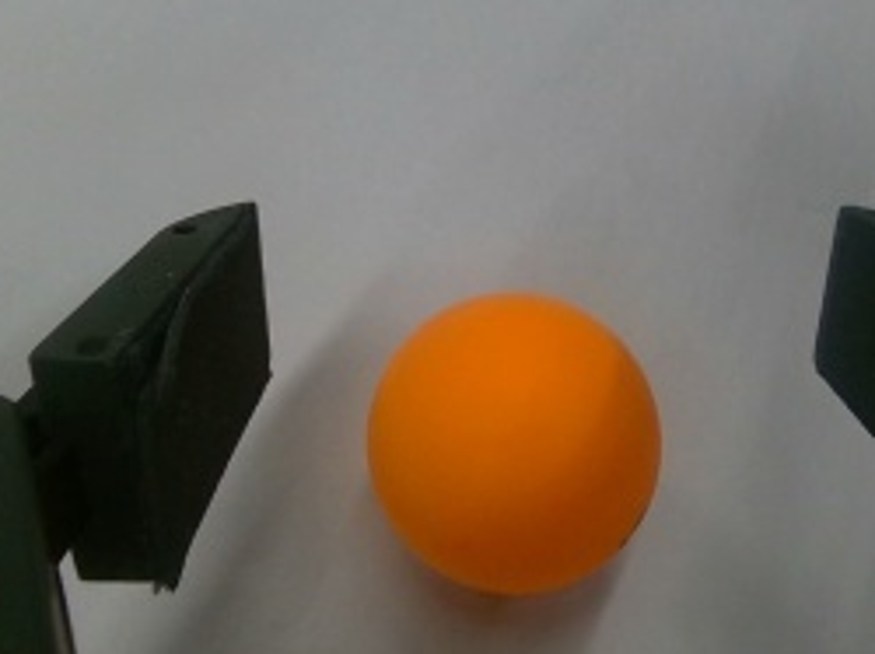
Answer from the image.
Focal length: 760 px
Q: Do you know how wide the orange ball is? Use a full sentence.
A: A gripper closing on the orange ball needs an opening of about 3.9 centimeters.
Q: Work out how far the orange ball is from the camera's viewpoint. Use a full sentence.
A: The estimated depth of the orange ball from the camera is 9.1 centimeters.
